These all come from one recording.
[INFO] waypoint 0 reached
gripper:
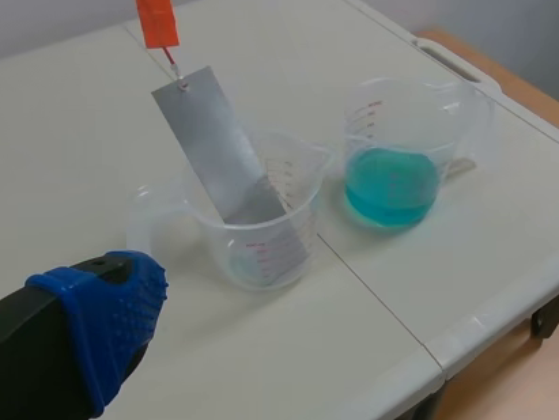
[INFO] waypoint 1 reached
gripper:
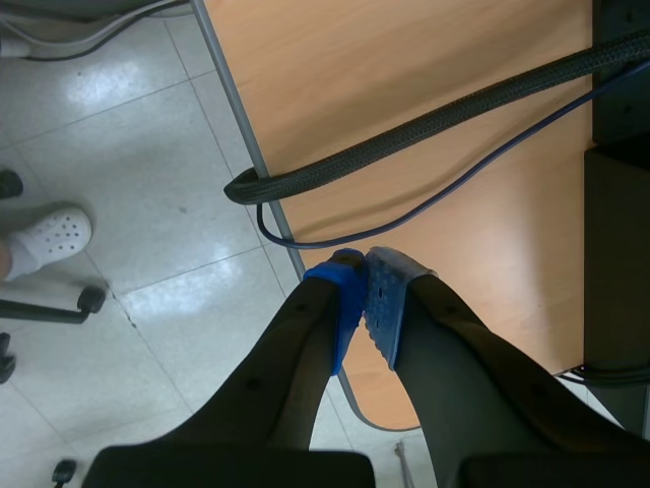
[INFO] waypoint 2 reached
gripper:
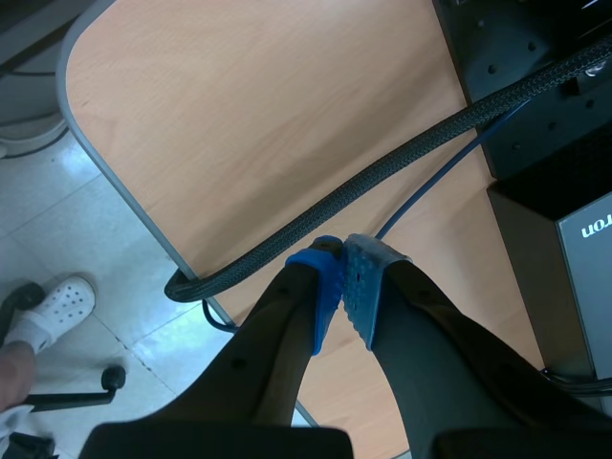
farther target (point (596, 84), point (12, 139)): Point (12, 139).
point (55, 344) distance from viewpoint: 42 in.
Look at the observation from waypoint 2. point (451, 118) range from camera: 9 in.
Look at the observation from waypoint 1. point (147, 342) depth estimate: 45 in.
